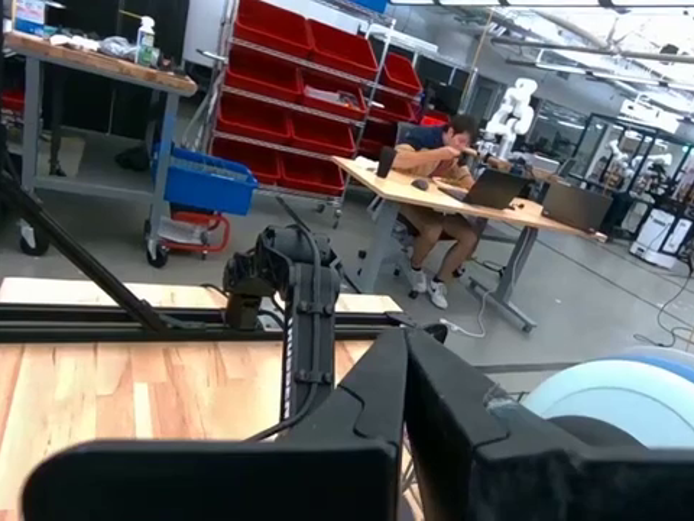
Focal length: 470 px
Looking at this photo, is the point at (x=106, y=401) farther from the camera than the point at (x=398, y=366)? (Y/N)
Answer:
Y
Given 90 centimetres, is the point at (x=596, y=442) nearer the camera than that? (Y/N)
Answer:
Y
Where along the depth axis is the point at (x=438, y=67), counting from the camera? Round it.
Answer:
512 centimetres
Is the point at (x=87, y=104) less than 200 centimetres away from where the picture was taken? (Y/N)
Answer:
N
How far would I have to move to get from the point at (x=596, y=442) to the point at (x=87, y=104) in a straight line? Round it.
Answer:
339 centimetres
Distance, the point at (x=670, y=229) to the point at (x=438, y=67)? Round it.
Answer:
305 centimetres
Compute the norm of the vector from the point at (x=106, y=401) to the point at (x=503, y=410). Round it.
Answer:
64 centimetres
